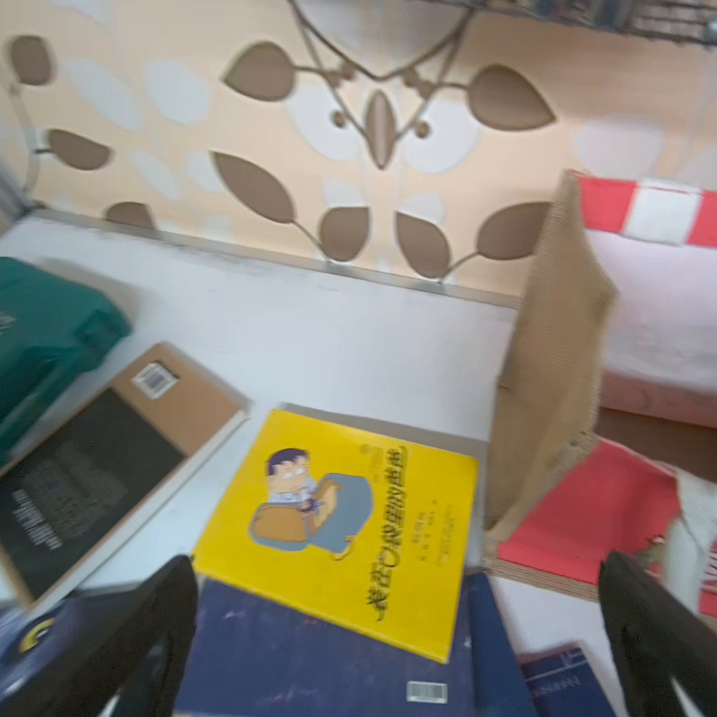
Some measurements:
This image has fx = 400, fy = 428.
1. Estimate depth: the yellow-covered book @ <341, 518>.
0.342 m
